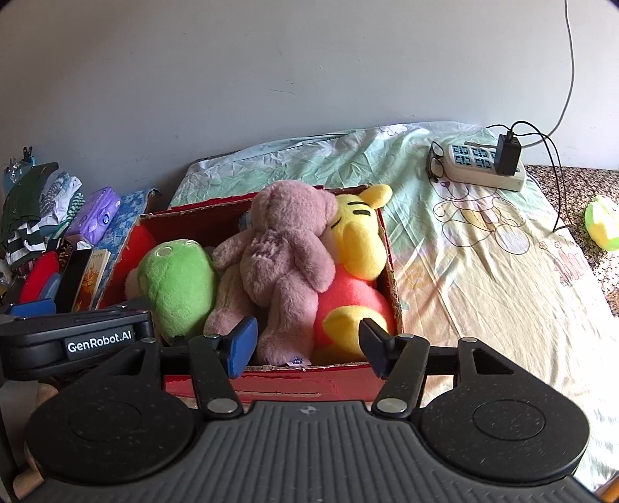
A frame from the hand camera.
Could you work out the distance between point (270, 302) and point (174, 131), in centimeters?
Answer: 60.1 cm
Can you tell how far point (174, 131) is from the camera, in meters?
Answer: 0.612 m
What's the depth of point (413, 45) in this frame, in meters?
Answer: 0.470 m
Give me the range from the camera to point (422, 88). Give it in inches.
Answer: 21.5 in
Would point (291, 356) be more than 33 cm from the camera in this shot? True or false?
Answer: false
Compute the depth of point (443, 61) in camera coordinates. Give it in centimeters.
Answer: 49.0 cm
